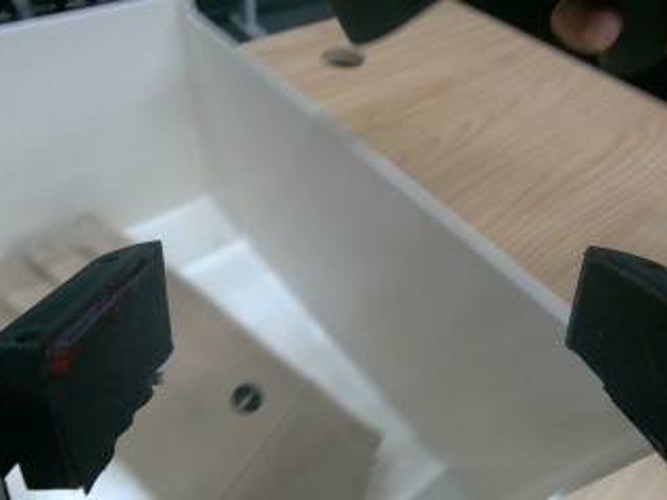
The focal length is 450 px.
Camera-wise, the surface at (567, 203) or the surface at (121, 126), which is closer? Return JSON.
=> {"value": "surface at (121, 126)"}
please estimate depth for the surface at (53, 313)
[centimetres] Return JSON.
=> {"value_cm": 6.5}
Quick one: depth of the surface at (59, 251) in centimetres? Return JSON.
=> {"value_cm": 28.3}
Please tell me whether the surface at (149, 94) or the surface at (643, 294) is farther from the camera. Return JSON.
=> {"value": "surface at (149, 94)"}
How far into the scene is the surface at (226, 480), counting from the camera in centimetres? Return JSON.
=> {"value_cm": 21.8}
